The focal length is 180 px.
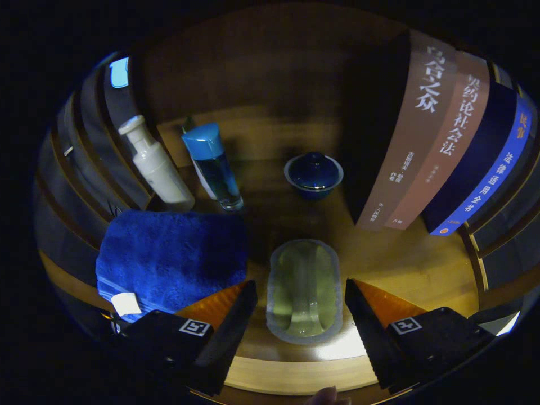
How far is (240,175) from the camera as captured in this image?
0.315 m

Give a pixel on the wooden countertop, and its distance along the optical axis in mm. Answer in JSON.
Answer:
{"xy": [415, 270], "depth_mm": 159}

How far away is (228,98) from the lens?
0.231m

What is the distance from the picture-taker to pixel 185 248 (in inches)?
6.34

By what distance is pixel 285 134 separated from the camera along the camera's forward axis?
281mm

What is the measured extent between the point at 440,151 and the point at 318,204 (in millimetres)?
179

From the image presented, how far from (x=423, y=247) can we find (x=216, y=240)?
25.6 centimetres

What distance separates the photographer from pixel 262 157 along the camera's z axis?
33.0cm

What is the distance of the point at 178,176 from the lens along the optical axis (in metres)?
0.242

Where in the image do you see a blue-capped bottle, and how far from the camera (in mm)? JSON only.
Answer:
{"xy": [216, 166], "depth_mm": 194}

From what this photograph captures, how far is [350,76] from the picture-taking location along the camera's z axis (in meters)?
0.175

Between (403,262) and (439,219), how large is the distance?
0.086m

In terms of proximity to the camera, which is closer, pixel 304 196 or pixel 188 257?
pixel 188 257

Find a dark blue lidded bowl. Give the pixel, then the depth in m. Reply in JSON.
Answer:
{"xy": [313, 175], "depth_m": 0.219}

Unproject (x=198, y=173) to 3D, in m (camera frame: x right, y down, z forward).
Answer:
(-0.094, -0.043, 0.226)

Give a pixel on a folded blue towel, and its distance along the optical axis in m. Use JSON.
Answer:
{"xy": [171, 259], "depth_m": 0.154}

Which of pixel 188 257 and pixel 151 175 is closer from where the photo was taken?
pixel 188 257

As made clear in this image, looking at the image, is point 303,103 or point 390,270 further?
point 303,103

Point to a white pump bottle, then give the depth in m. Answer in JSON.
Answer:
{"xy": [157, 166], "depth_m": 0.200}

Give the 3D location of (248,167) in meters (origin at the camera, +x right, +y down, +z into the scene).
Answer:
(-0.039, -0.072, 0.326)

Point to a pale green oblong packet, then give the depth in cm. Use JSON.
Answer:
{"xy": [304, 289], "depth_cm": 13.3}

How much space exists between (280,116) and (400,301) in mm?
291

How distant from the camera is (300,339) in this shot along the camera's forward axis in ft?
0.404
